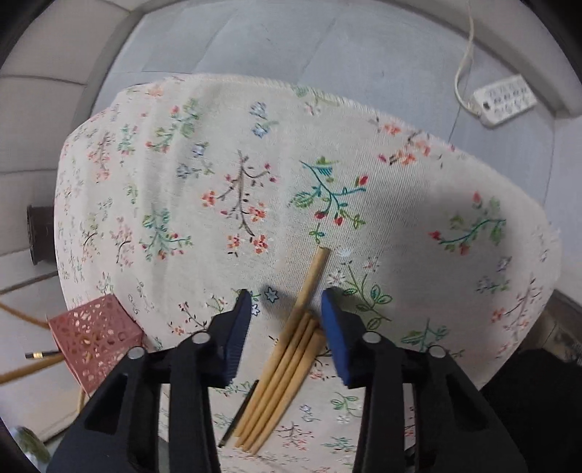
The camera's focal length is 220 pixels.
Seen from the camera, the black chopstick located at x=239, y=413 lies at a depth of 7 inches.
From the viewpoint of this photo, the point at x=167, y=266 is 6 inches away.
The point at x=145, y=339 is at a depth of 8 inches.
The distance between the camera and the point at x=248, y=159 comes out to 5 inches.
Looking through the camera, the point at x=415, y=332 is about 4 inches away.
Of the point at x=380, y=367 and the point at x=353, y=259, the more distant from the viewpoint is the point at x=353, y=259.
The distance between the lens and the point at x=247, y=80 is 5 inches.
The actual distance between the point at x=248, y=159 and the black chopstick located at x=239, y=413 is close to 9 inches.
